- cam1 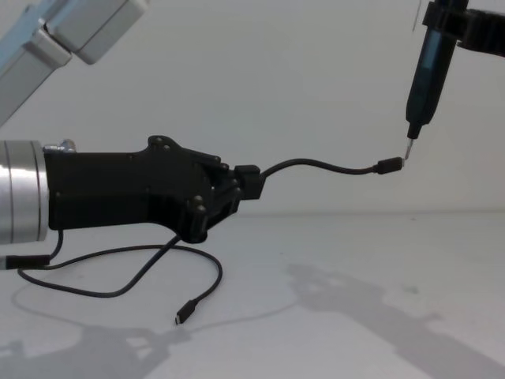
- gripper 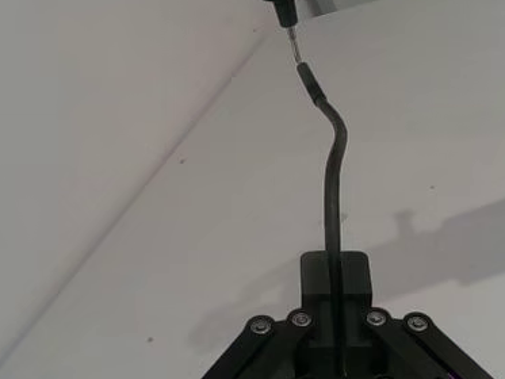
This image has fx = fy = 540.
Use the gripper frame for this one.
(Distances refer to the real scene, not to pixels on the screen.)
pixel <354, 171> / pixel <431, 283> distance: 6.6 inches
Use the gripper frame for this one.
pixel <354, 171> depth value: 19.8 inches
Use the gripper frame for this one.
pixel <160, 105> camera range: 30.2 inches
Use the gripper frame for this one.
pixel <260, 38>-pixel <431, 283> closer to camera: pixel <431, 283>
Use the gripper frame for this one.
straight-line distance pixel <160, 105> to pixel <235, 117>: 4.4 inches
